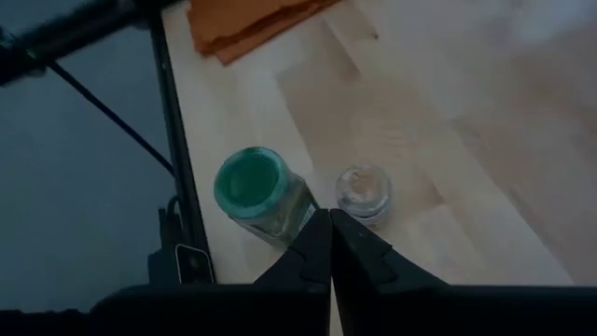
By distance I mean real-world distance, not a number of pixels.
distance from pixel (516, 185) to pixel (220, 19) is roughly 386 millimetres
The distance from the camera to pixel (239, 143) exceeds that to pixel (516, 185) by 84 millimetres.
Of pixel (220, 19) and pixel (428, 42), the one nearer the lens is pixel (428, 42).
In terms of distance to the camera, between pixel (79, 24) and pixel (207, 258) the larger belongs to pixel (79, 24).
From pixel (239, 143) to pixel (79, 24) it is 390 millimetres.
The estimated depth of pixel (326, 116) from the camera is 308 millimetres.
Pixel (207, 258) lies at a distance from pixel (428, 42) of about 305 millimetres.
